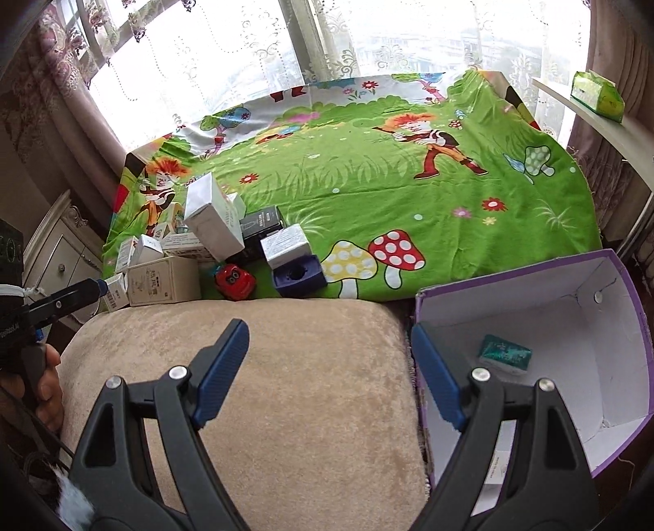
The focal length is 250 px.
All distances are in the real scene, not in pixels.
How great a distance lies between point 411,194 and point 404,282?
132mm

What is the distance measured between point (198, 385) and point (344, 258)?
21.7 cm

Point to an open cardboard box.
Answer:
(625, 310)

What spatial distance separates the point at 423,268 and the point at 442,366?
6.86 inches

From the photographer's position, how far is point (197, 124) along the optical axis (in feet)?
2.098

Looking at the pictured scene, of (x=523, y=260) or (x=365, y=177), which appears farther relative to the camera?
(x=365, y=177)

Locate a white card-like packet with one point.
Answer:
(496, 469)

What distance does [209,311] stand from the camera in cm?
19.9

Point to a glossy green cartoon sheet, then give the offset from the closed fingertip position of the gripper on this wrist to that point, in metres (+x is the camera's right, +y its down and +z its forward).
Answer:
(368, 184), offset (0.051, -0.135, 0.213)

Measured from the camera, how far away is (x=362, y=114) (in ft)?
1.707

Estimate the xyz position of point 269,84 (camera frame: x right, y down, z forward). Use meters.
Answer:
(-0.182, -0.506, 0.613)

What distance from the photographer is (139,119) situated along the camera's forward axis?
0.607 m

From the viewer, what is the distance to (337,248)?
28.2cm

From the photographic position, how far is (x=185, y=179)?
0.532 m

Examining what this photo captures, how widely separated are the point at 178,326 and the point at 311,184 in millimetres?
274

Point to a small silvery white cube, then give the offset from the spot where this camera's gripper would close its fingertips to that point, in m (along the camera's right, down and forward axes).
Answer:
(285,244), offset (-0.046, -0.045, 0.118)

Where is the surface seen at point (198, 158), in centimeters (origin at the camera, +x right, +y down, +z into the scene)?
(-36.0, -26.1, 58.3)

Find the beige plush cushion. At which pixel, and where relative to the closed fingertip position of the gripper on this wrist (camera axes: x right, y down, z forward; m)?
(254, 380), offset (-0.048, 0.040, 0.004)

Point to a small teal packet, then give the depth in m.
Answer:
[505,353], 0.229 m

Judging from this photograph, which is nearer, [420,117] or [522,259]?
[522,259]

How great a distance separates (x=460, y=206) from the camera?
27.7 centimetres

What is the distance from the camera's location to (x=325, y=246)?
28.7 cm

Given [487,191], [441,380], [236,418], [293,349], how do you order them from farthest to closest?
[487,191]
[293,349]
[236,418]
[441,380]
